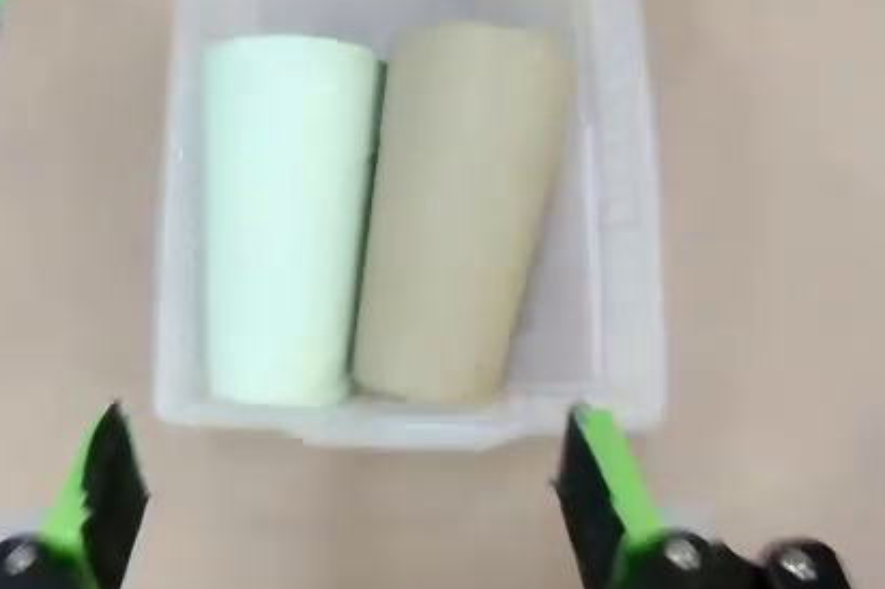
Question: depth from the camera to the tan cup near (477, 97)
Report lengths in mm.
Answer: 303

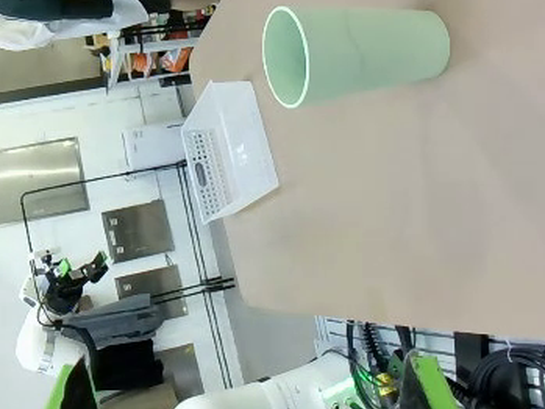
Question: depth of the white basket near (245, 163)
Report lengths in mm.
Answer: 1020

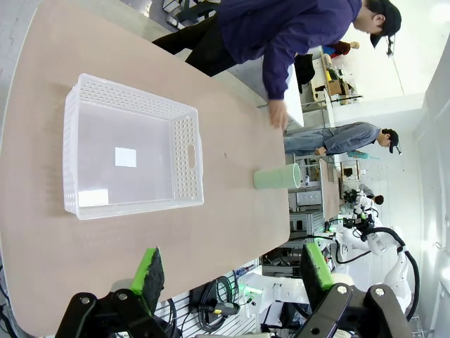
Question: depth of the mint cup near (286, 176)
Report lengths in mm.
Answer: 852

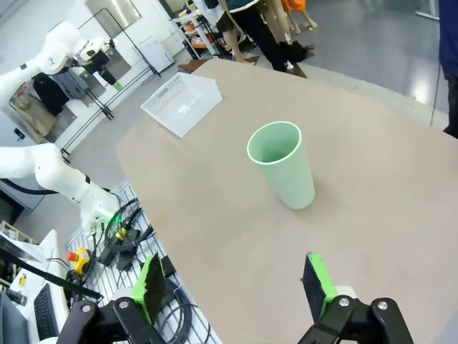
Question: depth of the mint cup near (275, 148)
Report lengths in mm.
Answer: 443

